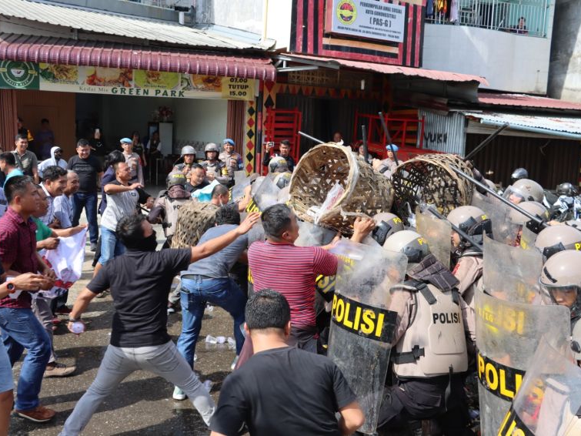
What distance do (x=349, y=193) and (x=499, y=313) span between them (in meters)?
2.02

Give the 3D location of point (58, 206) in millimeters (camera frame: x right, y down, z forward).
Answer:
(-2485, -120, 6561)

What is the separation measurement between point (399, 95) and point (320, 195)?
9.57 m

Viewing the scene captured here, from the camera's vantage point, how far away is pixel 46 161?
9.45 meters

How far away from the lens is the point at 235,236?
13.5 feet

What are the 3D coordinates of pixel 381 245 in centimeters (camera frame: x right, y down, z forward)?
(72, 22, 490)

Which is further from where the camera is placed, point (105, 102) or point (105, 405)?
point (105, 102)

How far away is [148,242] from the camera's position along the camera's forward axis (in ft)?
13.0

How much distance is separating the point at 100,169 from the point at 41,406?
5.21 m

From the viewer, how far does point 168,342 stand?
13.1 ft

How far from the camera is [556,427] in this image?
7.75 ft

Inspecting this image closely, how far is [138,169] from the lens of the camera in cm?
978

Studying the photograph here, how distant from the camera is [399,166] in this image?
6.51 meters

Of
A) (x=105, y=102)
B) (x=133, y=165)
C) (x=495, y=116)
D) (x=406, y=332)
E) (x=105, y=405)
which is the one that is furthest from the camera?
(x=105, y=102)

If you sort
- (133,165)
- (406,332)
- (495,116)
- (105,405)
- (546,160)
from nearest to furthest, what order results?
(406,332) < (105,405) < (133,165) < (495,116) < (546,160)

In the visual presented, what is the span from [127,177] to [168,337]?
141 inches

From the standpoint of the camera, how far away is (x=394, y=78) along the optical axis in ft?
49.0

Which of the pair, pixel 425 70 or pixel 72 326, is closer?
pixel 72 326

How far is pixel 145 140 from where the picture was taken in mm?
17063

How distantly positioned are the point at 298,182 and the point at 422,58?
34.2 feet

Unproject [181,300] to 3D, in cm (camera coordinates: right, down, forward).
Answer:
(-88, 66, 497)

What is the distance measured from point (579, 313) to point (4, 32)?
10.5m

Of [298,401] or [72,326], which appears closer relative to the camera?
[298,401]
